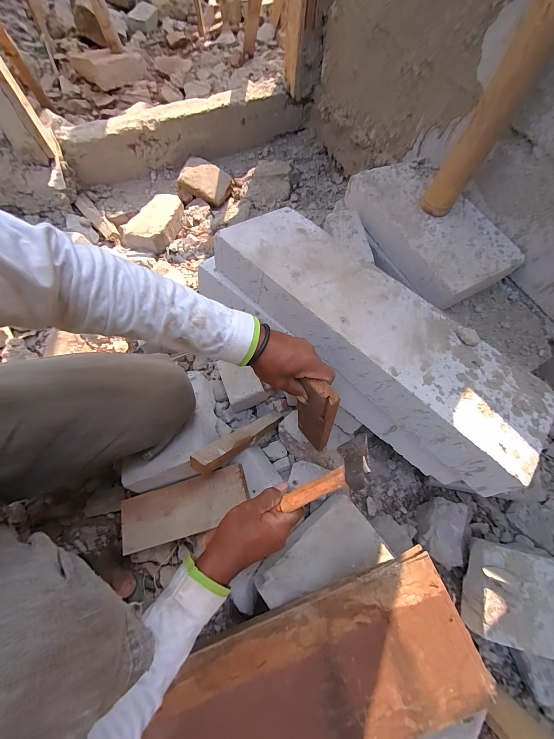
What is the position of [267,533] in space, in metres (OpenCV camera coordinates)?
(-0.012, 0.198, 0.347)

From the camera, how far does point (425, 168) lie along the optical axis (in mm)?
727

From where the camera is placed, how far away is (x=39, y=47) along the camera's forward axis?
128.7 centimetres

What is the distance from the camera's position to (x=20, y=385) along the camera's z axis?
0.368 m

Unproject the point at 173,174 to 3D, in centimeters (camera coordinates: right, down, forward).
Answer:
(-37.0, -69.7, 102.5)

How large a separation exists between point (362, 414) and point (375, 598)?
266mm

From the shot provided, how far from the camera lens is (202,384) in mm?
605

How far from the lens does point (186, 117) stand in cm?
91.5

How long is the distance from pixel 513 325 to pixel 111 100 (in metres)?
1.702

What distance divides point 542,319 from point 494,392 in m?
0.398

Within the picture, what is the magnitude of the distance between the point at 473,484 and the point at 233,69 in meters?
1.842

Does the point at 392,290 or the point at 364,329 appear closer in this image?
the point at 364,329

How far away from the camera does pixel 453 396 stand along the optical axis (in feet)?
1.353

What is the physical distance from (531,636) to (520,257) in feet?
2.262

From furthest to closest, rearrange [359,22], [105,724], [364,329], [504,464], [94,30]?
[94,30]
[359,22]
[364,329]
[504,464]
[105,724]

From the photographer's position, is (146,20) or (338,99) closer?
(338,99)

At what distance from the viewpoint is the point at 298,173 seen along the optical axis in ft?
3.472

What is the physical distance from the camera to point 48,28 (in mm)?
1286

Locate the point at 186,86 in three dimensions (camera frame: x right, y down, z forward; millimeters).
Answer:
(-390, -1224, 1242)

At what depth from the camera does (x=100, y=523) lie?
0.567m

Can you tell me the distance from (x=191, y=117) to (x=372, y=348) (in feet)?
3.299

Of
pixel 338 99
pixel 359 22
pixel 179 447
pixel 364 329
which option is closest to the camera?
pixel 364 329

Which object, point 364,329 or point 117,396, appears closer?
point 117,396
